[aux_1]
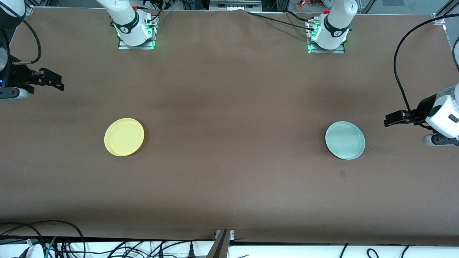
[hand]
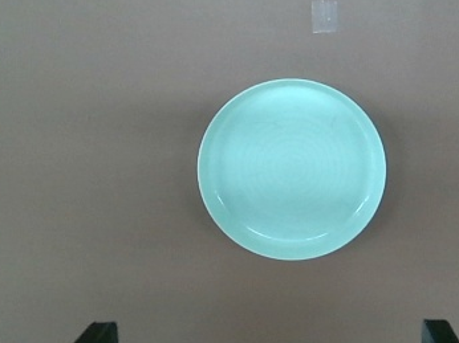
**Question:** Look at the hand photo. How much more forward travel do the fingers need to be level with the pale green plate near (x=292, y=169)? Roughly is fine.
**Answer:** 36 cm more.

